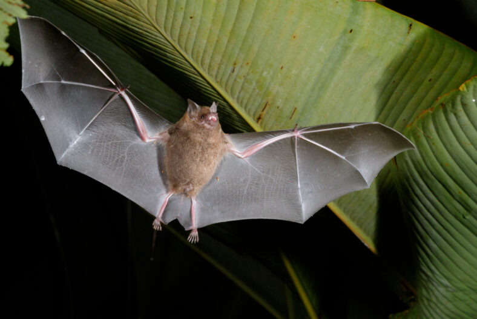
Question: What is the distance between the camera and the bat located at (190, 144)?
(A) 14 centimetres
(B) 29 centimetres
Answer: (B)

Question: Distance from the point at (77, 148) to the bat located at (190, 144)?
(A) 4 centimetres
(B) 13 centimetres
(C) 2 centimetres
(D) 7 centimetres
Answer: (D)

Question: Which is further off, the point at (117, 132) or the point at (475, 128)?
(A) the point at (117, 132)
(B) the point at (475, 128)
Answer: (A)

